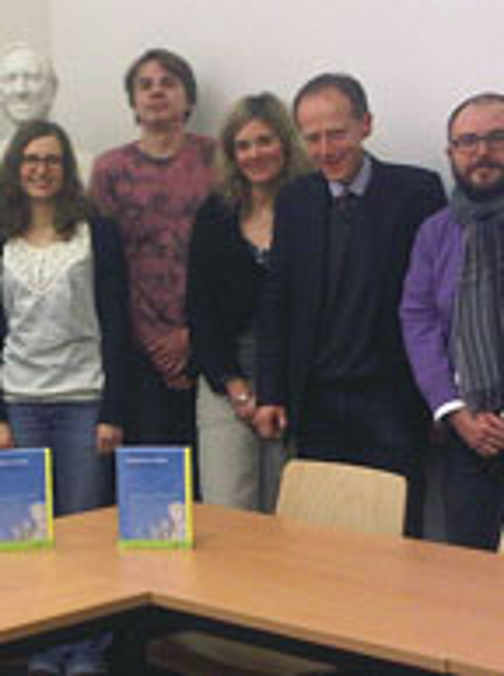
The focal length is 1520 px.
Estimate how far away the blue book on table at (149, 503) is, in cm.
317.8
